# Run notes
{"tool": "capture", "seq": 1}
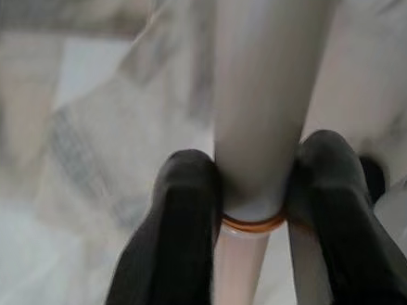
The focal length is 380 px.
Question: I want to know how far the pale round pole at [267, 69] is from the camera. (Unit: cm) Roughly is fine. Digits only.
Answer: 7

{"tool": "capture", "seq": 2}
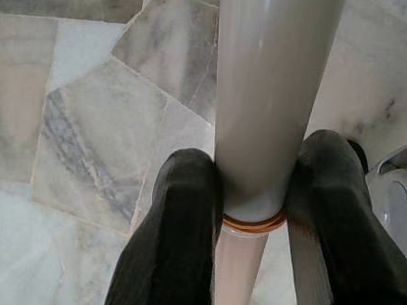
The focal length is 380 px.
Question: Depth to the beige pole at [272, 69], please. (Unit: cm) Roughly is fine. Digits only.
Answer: 7

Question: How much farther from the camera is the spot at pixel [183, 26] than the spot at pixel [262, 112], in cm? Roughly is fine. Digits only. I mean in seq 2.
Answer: 60

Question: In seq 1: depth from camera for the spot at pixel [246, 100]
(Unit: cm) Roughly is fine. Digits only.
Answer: 8

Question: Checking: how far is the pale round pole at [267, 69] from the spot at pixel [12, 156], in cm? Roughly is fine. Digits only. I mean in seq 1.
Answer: 81

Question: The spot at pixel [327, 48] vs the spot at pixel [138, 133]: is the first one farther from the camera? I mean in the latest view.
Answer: no

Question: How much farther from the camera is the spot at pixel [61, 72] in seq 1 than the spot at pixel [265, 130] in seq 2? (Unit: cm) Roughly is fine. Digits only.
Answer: 67

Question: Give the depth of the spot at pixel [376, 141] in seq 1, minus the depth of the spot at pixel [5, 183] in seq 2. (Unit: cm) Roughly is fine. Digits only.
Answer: -16

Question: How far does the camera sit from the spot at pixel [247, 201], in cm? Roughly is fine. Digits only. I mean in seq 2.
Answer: 10

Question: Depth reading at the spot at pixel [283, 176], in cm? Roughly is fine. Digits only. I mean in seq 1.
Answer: 9

